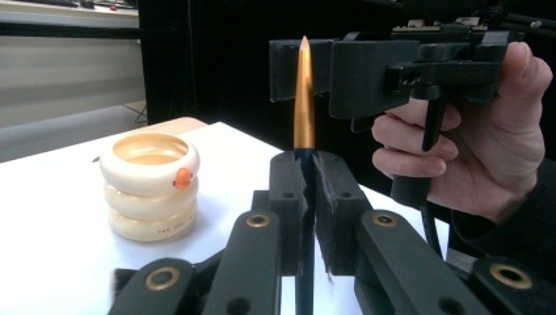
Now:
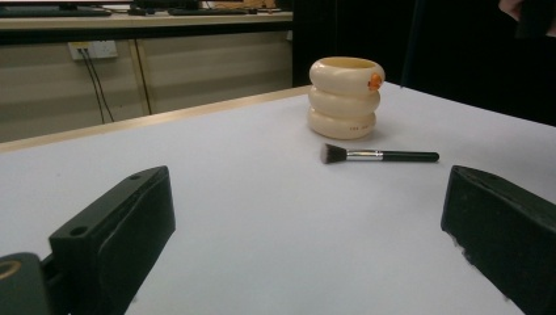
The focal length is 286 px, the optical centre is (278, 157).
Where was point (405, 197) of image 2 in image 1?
out of view
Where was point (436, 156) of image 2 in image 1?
hidden
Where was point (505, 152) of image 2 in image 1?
hidden
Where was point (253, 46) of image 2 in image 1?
[90, 48]
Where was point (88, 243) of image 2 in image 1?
on the gripper
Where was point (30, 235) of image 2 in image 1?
out of view
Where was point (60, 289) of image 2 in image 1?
on the gripper
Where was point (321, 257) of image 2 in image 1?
out of view
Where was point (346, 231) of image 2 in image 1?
out of view
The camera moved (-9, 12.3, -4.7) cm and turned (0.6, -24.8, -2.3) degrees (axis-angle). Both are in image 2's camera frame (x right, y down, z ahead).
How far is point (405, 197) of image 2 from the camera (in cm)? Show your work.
Same point in image 1: out of view, so can't triangulate
Estimated depth ≈ 29.4 cm
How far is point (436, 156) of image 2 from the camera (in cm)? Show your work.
Same point in image 1: hidden, so can't triangulate
Estimated depth ≈ 35.3 cm
